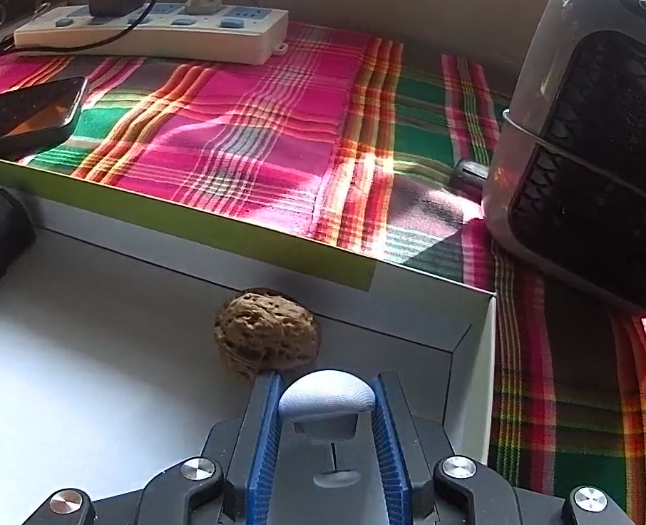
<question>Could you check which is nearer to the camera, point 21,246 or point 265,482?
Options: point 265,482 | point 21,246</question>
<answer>point 265,482</answer>
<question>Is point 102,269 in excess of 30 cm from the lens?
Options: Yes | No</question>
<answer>No</answer>
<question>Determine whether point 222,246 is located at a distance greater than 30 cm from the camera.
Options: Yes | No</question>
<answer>No</answer>
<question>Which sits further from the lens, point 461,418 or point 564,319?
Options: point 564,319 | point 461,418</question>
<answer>point 564,319</answer>
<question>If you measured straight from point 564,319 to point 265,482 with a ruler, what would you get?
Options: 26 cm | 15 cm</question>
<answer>15 cm</answer>
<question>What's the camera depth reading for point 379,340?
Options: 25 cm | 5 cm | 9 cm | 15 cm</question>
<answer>15 cm</answer>
